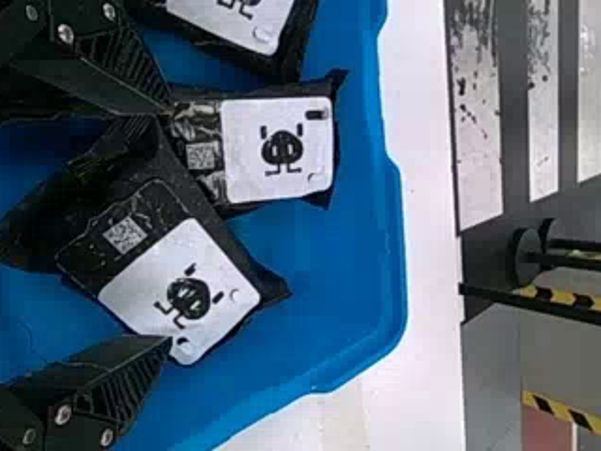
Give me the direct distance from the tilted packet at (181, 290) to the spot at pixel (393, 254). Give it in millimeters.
127
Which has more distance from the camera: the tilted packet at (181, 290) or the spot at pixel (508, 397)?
spot at pixel (508, 397)
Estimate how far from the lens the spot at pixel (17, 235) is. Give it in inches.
6.8
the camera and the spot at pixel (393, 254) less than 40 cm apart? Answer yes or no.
Yes
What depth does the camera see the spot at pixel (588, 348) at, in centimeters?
198.4
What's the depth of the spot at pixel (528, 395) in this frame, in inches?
89.2
